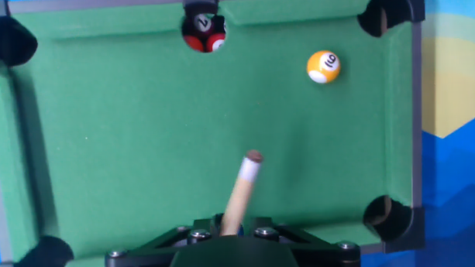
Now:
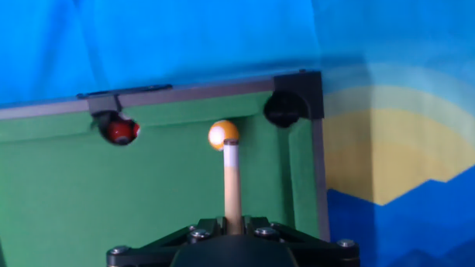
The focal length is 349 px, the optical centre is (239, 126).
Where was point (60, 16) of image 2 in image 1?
out of view
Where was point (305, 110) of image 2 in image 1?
[408, 10]
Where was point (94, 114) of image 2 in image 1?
[186, 7]
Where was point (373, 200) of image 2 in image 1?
[434, 133]
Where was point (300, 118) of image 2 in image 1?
[395, 25]
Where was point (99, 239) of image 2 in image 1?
[171, 160]
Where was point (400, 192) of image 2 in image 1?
[459, 124]
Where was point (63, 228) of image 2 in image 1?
[130, 147]
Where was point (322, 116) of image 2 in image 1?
[423, 18]
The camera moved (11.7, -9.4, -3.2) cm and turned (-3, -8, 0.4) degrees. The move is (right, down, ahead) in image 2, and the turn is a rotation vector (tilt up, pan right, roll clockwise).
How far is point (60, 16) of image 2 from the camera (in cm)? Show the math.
In image 1: out of view, so can't triangulate
Depth ~ 34.3 cm
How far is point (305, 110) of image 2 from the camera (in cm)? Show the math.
In image 1: (408, 10)
Lens distortion: small
Without the rotation = (408, 10) rotated by (3, 8, -0.4) degrees = (476, -23)
Parallax in x = 476 - 305 = 171 px
Pixels from centre = 476 - 239 = 237 px
Depth = (focal length * move right - pixels from centre * move ahead) / parallax = (349 * 11.7 - 237 * (-3.2)) / 171 = (4083.3 - (-758.4)) / 171 = 4841.7 / 171 = 28.3 cm
